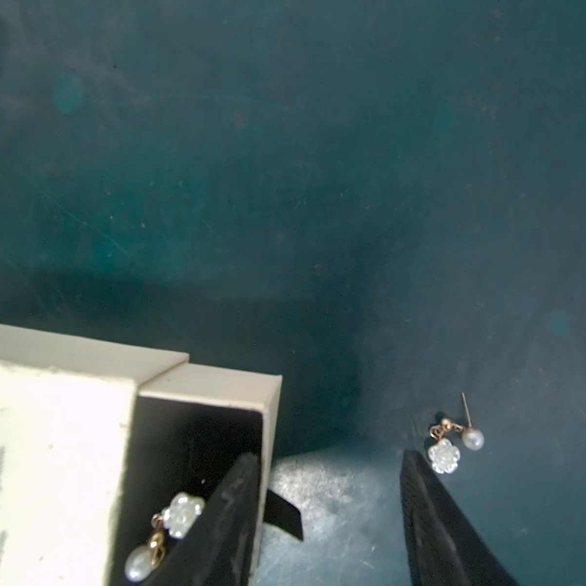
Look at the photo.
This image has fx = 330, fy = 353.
Should someone behind the camera, looking the same way, grab the box at pixel <47, 434> with their left or right hand to avoid reaching across their body?
[A] left
[B] right
Answer: A
If you swept your gaze across the photo from one side edge to the other, which edge, right or left, should you start from to reach the pearl at pixel <138, 566> as late as possible?
[A] left
[B] right
Answer: B
